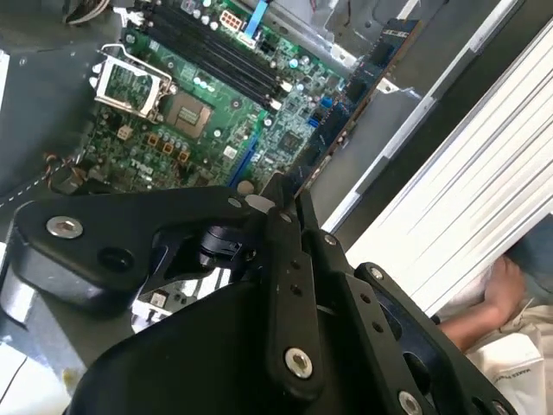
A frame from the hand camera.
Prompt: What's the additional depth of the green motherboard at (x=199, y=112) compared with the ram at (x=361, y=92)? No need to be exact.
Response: 224 millimetres more distance.

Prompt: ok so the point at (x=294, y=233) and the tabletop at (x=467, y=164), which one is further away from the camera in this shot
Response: It's the tabletop at (x=467, y=164).

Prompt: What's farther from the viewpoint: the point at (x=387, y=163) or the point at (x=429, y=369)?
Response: The point at (x=387, y=163), I'd say.

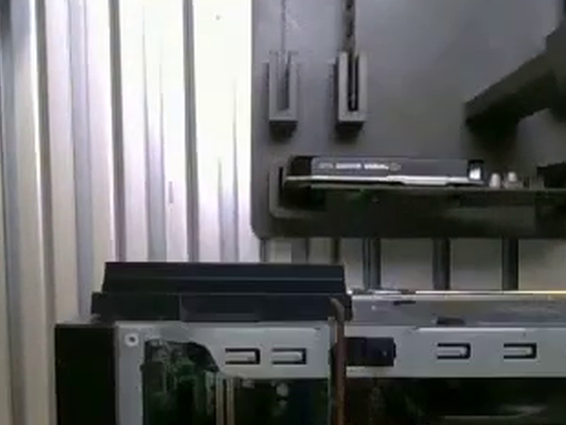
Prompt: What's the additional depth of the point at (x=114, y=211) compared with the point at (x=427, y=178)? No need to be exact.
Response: 73 millimetres more distance.

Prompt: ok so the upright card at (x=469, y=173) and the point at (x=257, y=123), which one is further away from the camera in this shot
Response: It's the point at (x=257, y=123).

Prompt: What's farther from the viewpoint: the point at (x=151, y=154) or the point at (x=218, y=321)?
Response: The point at (x=151, y=154), I'd say.

